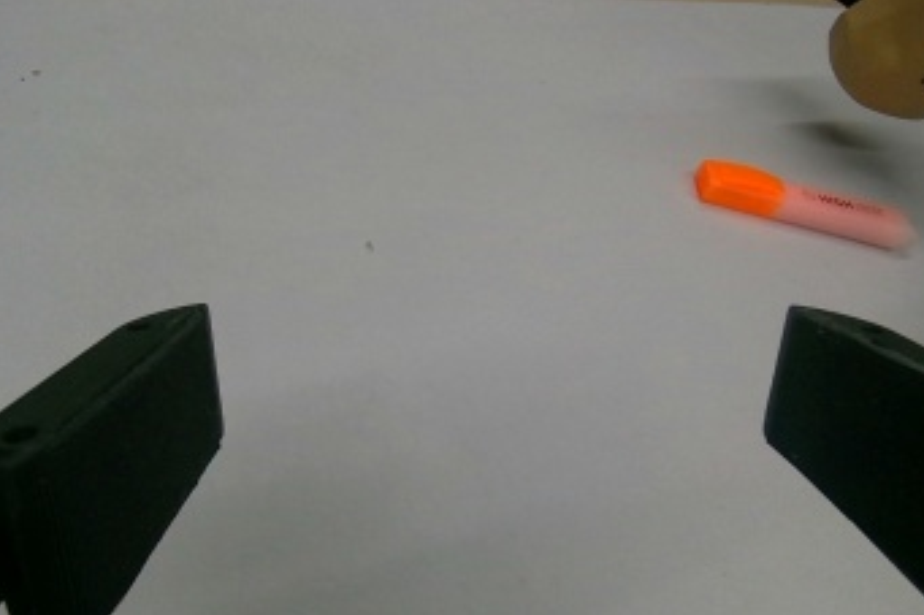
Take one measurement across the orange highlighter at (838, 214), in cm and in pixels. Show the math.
Real size ≈ 12.3 cm
Edges: (698, 176), (915, 235)
Size in pixels = √((915 − 698)² + (235 − 176)²) = 225 px
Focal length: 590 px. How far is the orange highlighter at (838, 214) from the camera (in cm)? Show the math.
Distance = focal length × real size / size in pixels = 590 × 12.3 / 225 = 32.3 cm
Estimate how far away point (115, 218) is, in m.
0.217
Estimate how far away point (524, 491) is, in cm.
18.7
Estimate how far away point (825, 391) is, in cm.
8.4
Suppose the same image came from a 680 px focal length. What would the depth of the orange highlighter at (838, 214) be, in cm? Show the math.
Distance = focal length × real size / size in pixels = 680 × 12.3 / 225 = 37.2 cm
